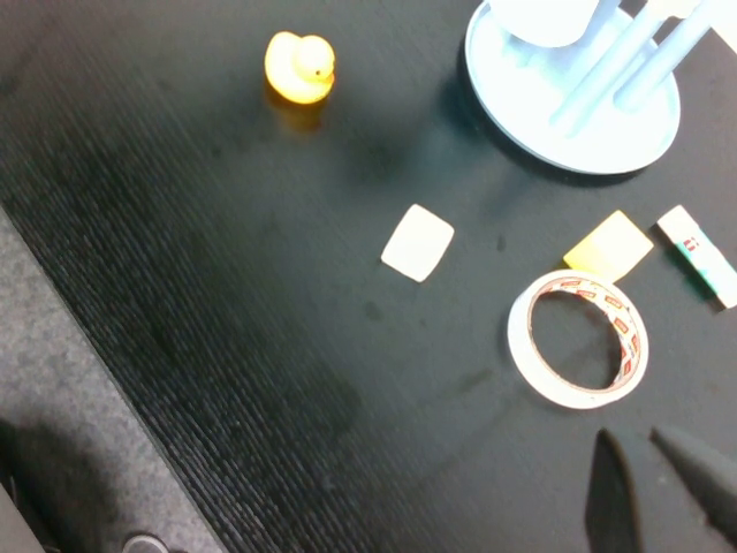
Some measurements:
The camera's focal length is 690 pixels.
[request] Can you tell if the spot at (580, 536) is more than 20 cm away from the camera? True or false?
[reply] true
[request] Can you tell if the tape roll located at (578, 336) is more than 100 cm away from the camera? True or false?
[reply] false
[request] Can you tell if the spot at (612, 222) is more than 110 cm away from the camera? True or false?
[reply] false
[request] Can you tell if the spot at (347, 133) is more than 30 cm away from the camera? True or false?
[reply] true
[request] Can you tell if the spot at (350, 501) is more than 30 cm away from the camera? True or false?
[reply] true
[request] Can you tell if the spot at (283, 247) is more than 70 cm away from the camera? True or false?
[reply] false
